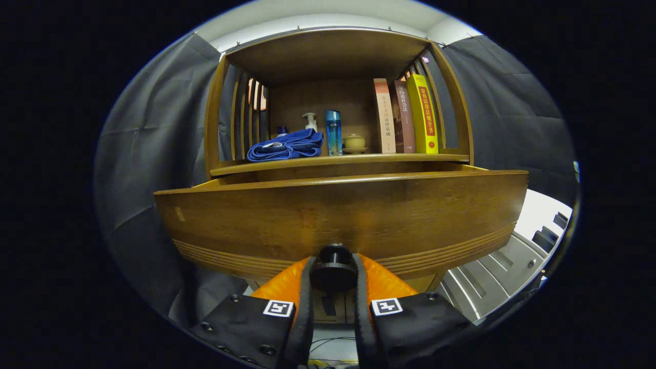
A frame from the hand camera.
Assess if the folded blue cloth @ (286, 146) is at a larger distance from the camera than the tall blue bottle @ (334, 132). No
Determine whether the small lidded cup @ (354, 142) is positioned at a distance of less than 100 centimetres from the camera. Yes
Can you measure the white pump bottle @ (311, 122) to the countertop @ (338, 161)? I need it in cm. 38.6 centimetres
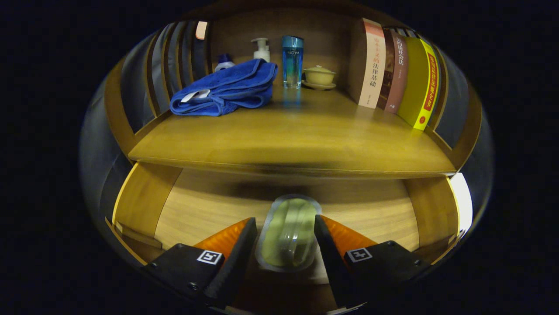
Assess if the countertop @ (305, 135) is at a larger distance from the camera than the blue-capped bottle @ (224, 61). No
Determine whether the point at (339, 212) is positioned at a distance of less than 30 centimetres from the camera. Yes
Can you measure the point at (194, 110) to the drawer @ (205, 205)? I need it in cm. 18.8 centimetres
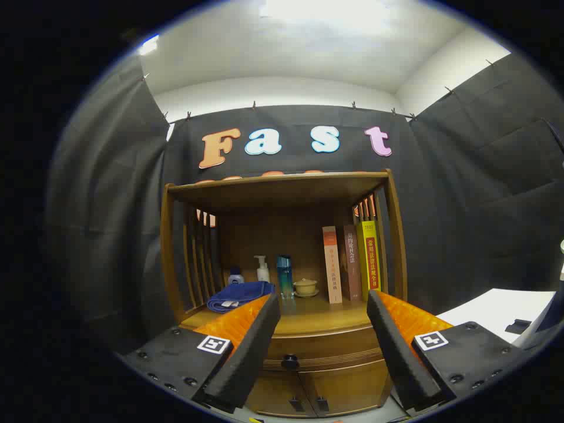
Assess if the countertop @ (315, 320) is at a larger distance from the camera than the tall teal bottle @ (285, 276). No
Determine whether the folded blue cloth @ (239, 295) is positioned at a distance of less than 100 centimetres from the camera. Yes
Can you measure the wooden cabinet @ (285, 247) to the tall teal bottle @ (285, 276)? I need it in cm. 14.0 centimetres
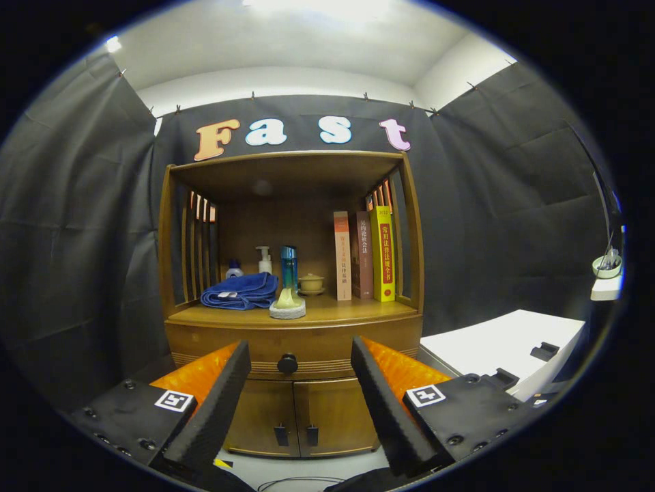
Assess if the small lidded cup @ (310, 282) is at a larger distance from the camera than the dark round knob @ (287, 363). Yes
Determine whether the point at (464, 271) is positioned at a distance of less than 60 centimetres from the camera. No
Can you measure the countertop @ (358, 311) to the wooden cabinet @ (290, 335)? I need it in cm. 17.3 centimetres
